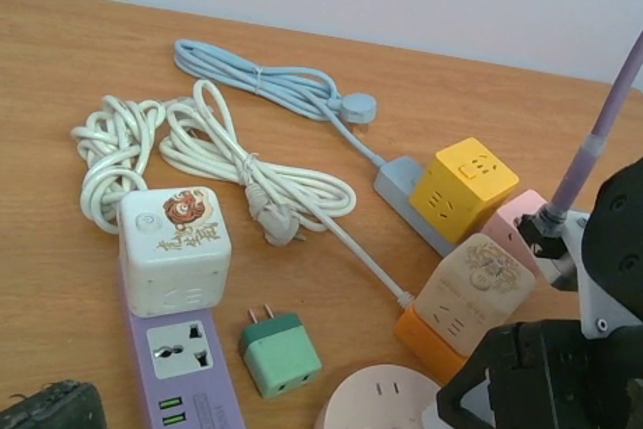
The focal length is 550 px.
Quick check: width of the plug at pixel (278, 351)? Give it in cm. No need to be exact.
5 centimetres.
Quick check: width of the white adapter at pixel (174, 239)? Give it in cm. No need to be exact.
6 centimetres.
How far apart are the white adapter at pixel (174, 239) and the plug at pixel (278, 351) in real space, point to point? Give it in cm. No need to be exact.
10 centimetres.
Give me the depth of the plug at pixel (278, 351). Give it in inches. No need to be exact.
14 inches.
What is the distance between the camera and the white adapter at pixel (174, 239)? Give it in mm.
308 millimetres.
